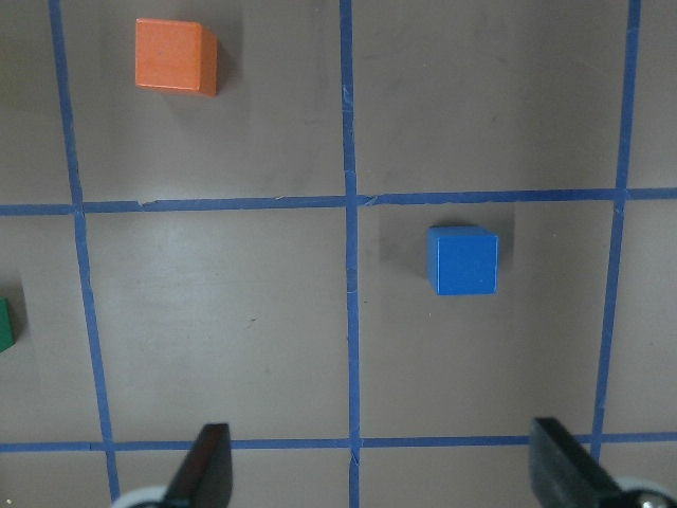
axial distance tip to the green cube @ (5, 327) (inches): 11.6
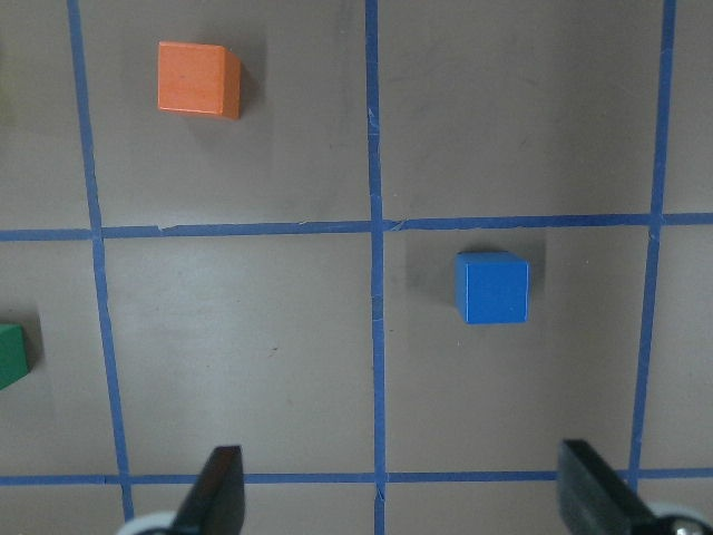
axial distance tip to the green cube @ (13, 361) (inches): 11.6
